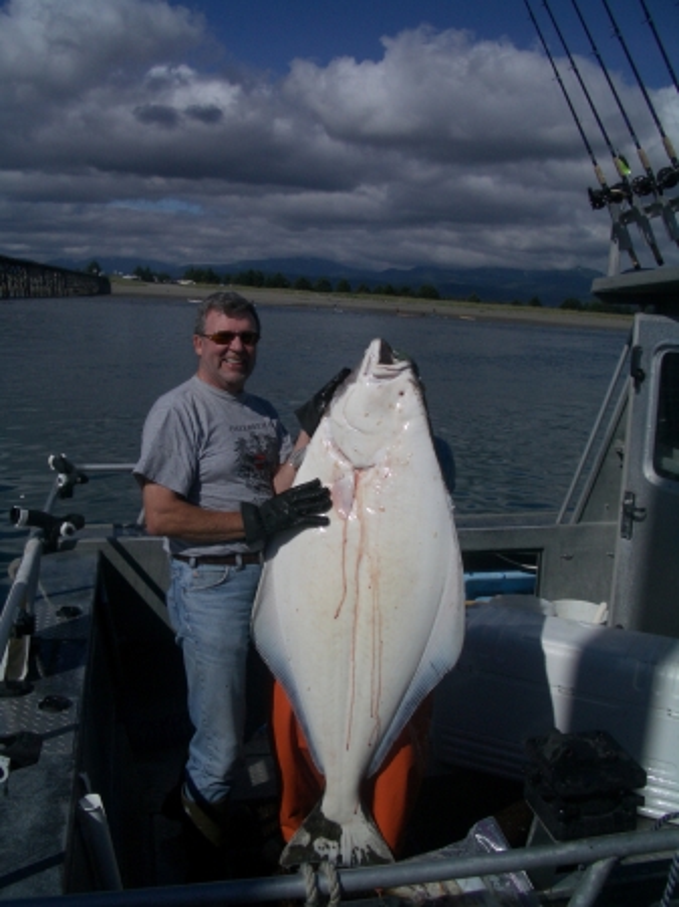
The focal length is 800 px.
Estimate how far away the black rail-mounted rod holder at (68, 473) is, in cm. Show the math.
Edges: (57, 454), (70, 498)
Physical span ≈ 21.0 cm
Span in the image = √((70 − 57)² + (498 − 454)²) = 46 px
Distance = focal length × physical span ÷ span in the image = 800 × 21.0 ÷ 46 = 365.2 cm
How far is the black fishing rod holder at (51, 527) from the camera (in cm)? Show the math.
Edges: (9, 517), (84, 526)
Physical span ≈ 29.4 cm
Span in the image = √((84 − 9)² + (526 − 517)²) = 76 px
Distance = focal length × physical span ÷ span in the image = 800 × 29.4 ÷ 76 = 309.5 cm
